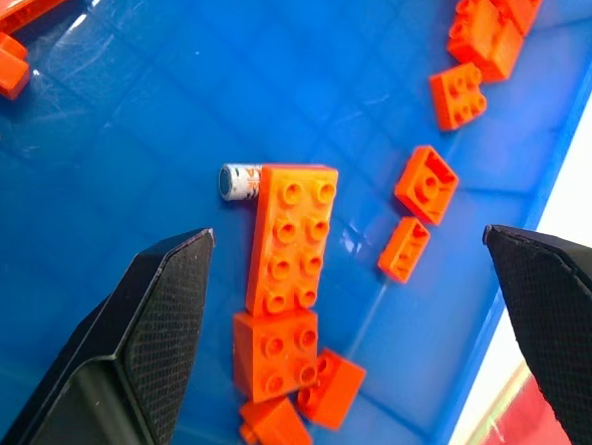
I need to know which of pixel x=353, y=324 and pixel x=573, y=320 is farther from the camera. Return JSON.
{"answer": "pixel x=353, y=324"}

is pixel x=343, y=335 further away than 400 millimetres from cam
Return JSON.
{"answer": false}

Let me know the depth of pixel x=139, y=297. Report lengths in millimetres. Return JSON.
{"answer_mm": 65}

How distant is pixel x=139, y=297 from pixel x=580, y=318? Report lengths in millimetres. Return JSON.
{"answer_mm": 76}

i need the depth for pixel x=580, y=318
Report lengths in millimetres. Return JSON.
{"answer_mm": 69}

